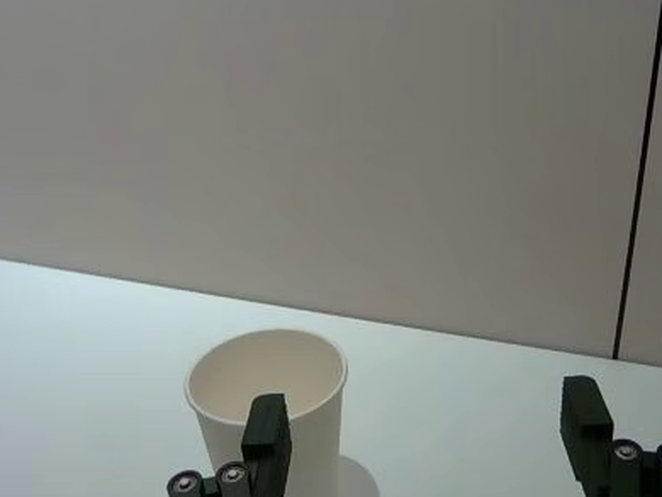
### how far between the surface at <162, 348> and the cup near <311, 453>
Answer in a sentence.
A straight line from the surface at <162, 348> to the cup near <311, 453> would be 290 mm long.

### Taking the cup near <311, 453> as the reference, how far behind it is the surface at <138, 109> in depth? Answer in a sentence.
The distance from the camera to the surface at <138, 109> exceeds that to the cup near <311, 453> by 271 mm.

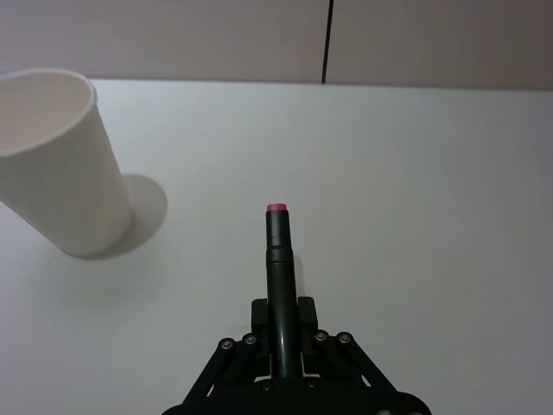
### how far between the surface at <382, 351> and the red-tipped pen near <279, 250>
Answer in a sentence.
A straight line from the surface at <382, 351> to the red-tipped pen near <279, 250> would be 126 mm long.

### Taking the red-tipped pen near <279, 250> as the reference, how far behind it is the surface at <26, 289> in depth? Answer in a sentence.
The distance from the camera to the surface at <26, 289> exceeds that to the red-tipped pen near <279, 250> by 90 mm.

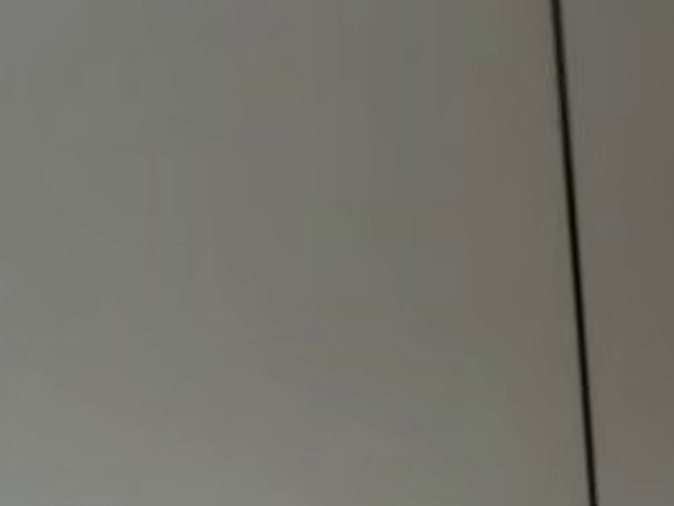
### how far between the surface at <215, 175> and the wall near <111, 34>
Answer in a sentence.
A straight line from the surface at <215, 175> to the wall near <111, 34> would be 72 mm long.

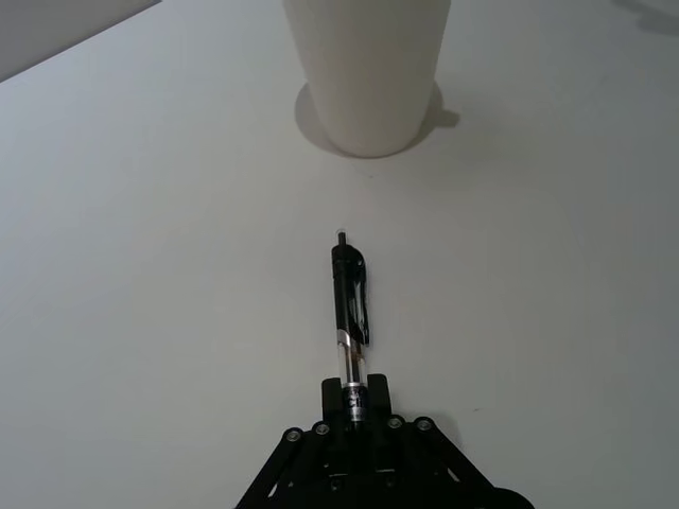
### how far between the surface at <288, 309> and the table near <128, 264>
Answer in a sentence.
A straight line from the surface at <288, 309> to the table near <128, 264> would be 91 mm long.

